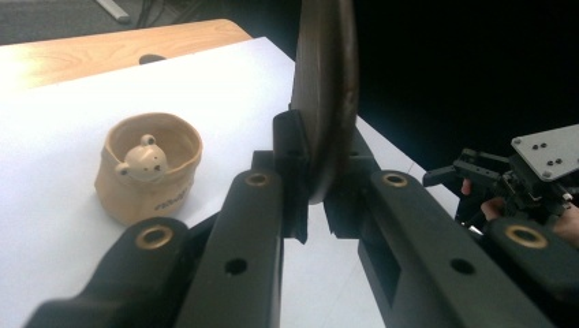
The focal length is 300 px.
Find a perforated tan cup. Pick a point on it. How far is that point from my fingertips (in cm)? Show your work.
Where the fingertips would meet: at (302, 151), depth ~ 10.8 cm
Perforated tan cup: at (137, 198), depth ~ 24.3 cm
Ahead = object depth - fingertip depth = 24.3 - 10.8 = 13.5 cm
Right of the fingertips ~ -13.0 cm
Down from the fingertips ~ 3.3 cm
Total distance = sqrt(ahead**2 + right**2 + down**2) = sqrt(13.5**2 + (-13.0)**2 + 3.3**2) = 19.0 cm
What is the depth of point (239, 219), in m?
0.066
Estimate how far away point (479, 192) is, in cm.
36.4
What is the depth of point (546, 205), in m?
0.300
